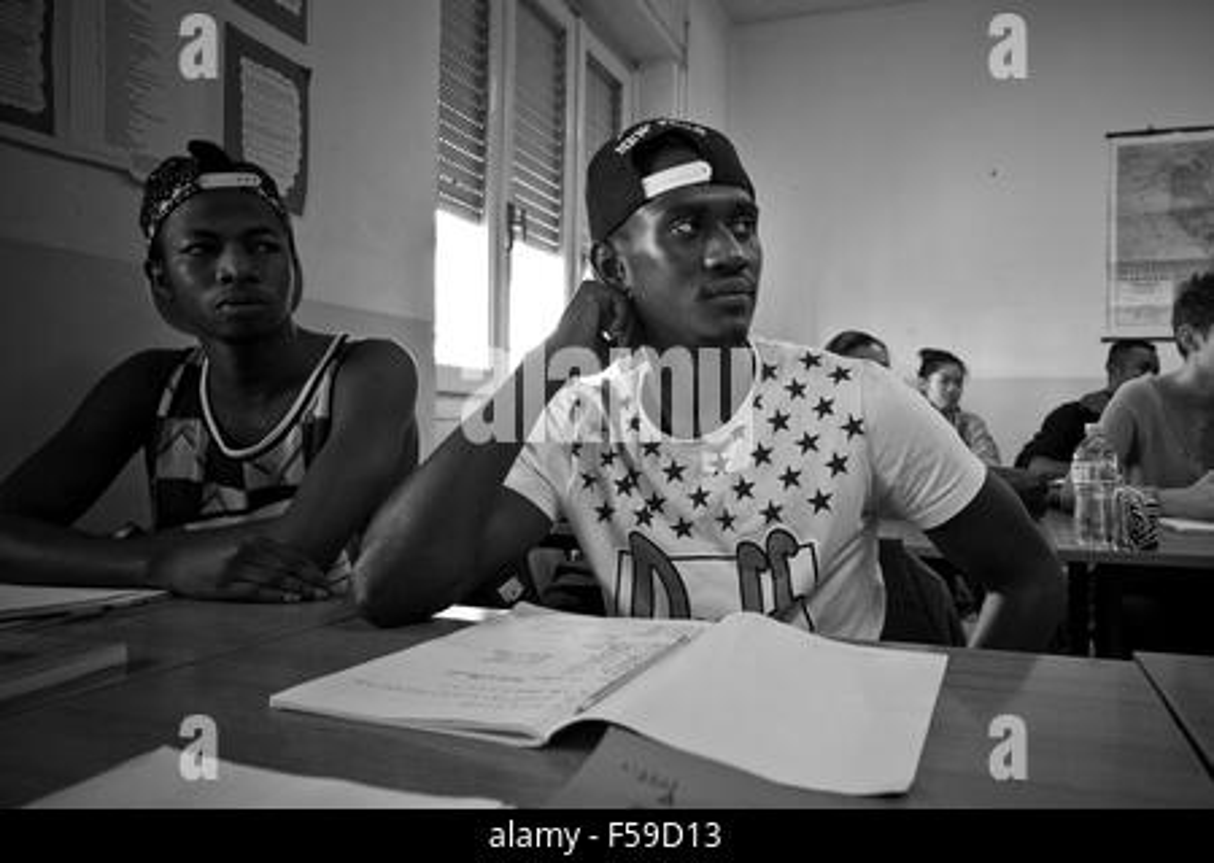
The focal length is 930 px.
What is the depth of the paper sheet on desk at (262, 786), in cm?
52.1
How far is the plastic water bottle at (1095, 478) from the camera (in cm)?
213.9
